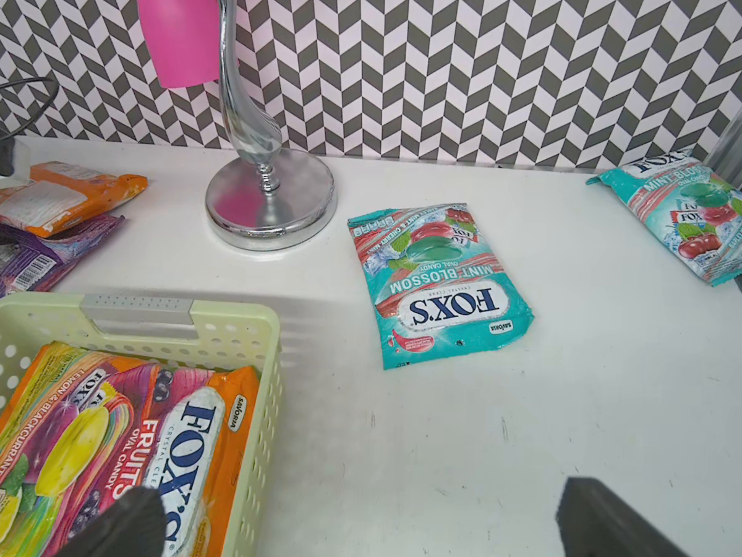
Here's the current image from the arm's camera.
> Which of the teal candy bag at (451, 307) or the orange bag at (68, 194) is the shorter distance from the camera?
Of the teal candy bag at (451, 307) and the orange bag at (68, 194), the camera is closer to the teal candy bag.
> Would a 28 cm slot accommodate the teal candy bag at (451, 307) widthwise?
Yes.
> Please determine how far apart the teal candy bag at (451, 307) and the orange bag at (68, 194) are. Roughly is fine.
The real-world distance between the teal candy bag at (451, 307) and the orange bag at (68, 194) is approximately 43 cm.
